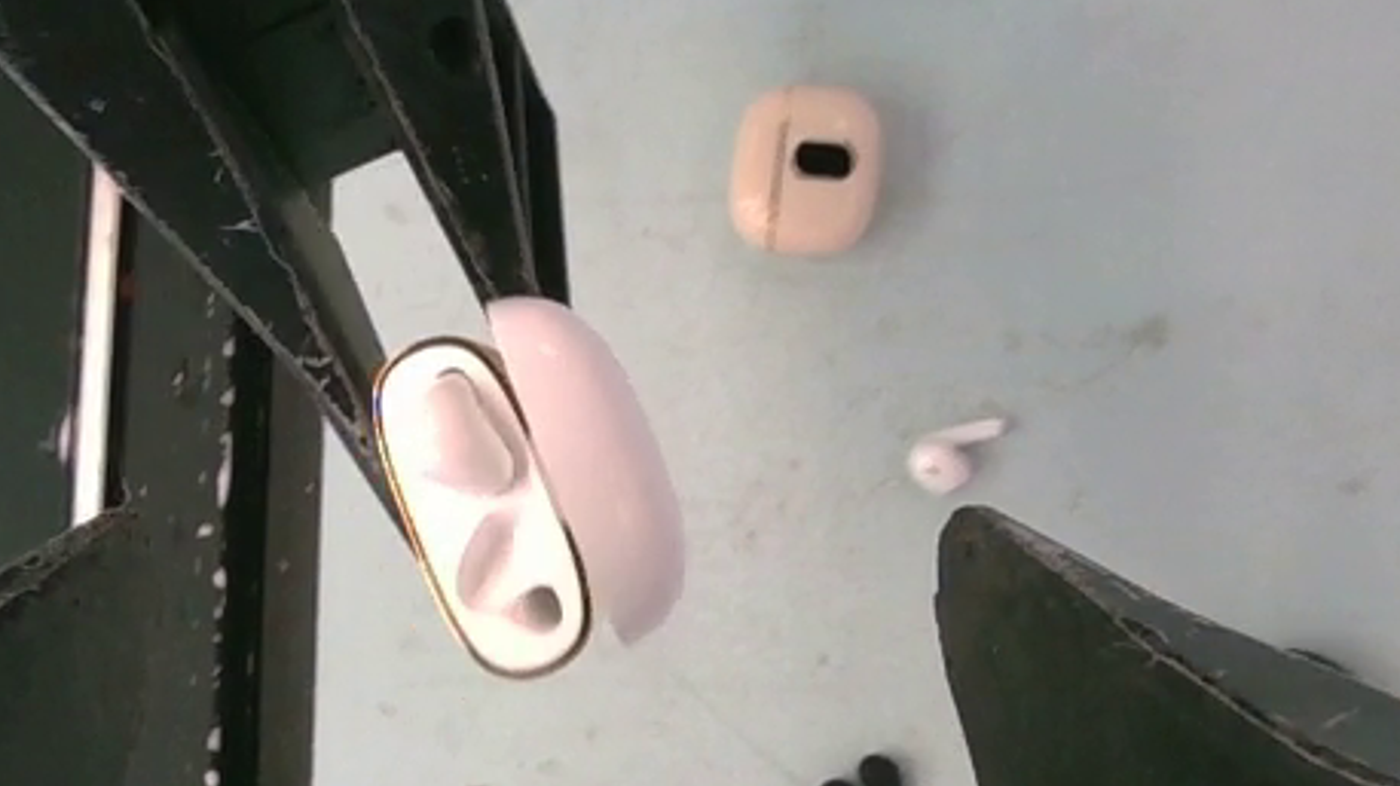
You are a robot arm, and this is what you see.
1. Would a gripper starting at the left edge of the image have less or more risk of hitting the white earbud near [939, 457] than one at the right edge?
Less
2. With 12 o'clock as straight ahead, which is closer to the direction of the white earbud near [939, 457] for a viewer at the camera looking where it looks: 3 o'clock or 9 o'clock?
3 o'clock
